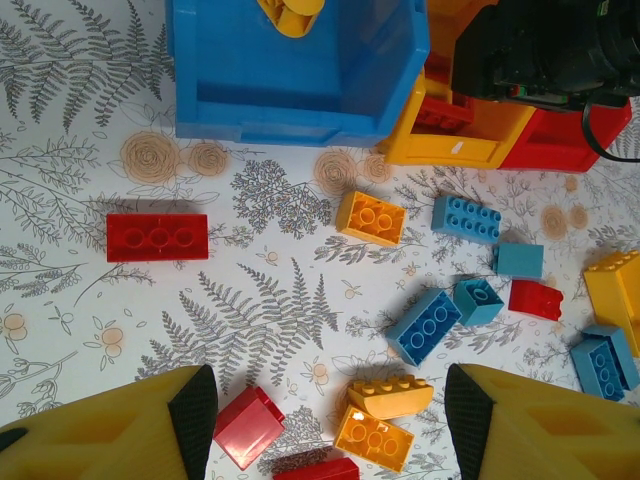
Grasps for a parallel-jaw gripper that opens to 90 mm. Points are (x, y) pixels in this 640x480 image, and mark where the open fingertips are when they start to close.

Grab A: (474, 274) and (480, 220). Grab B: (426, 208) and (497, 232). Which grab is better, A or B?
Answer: B

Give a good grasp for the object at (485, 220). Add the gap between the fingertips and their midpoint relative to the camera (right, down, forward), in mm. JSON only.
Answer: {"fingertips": [[459, 249], [466, 195]], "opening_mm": 54, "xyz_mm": [134, -18, 373]}

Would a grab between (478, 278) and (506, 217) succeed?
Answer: No

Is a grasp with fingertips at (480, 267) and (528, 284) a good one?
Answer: No

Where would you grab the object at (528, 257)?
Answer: [[494, 293], [523, 234]]

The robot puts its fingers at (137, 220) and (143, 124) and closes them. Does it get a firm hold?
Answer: No

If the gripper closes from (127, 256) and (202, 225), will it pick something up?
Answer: No

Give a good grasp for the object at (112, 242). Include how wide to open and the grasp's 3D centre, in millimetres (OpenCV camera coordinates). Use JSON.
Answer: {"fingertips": [[160, 202], [160, 277]], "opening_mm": 54, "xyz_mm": [-116, -1, 278]}

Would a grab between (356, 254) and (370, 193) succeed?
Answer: Yes

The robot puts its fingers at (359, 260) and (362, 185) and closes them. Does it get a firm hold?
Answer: Yes

